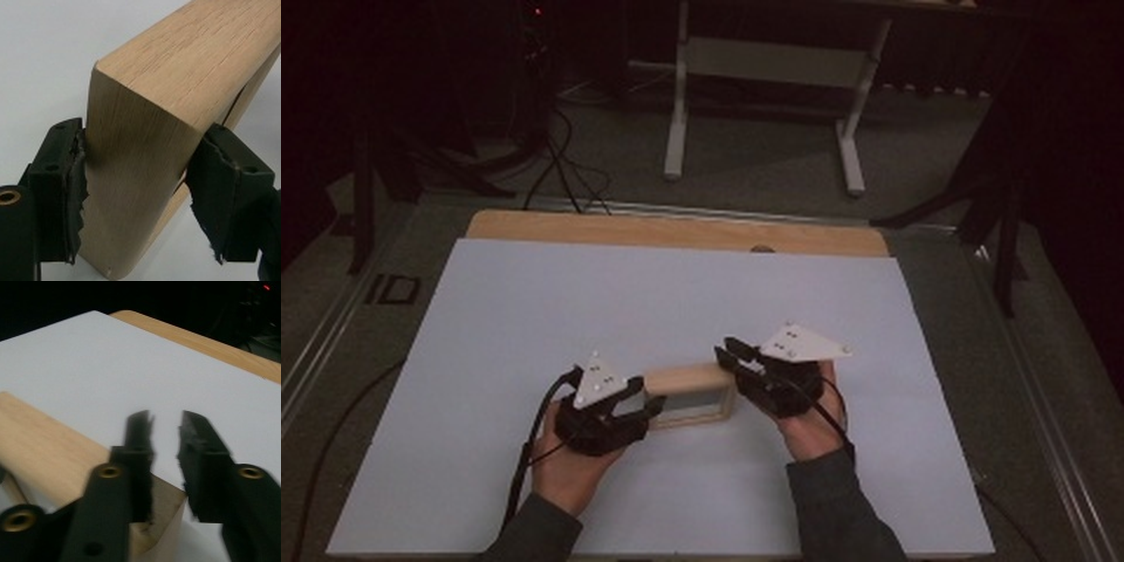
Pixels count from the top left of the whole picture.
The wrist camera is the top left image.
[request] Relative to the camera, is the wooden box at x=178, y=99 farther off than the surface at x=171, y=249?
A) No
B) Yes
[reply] A
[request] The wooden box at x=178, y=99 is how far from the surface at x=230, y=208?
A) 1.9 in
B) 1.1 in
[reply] B
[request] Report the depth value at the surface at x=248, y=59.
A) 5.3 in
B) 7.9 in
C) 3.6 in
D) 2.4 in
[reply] C
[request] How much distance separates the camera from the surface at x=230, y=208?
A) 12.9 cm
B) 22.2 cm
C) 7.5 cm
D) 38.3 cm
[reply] C
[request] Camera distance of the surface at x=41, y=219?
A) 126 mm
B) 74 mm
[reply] B
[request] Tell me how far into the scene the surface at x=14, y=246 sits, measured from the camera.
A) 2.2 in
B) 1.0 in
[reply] A
